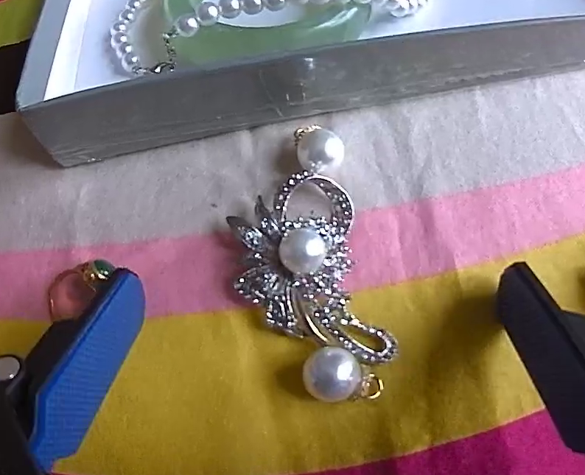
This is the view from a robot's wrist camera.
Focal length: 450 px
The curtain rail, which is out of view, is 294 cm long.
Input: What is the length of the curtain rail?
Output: The curtain rail is 294 cm long.
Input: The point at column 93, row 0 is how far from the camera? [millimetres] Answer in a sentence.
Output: The range from the camera to the point at column 93, row 0 is 172 mm.
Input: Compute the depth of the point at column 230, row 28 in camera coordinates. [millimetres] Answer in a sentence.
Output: From the lens, the point at column 230, row 28 is about 132 mm away.
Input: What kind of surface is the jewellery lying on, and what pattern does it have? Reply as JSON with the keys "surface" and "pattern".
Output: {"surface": "fabric", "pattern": "striped"}
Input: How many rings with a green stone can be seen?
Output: There is one ring with a green stone.
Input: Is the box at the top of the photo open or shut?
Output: It's open.
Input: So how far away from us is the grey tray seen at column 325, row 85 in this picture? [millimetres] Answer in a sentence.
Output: The grey tray seen at column 325, row 85 lies at roughly 128 mm from the camera.
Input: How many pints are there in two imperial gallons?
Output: 16 pints
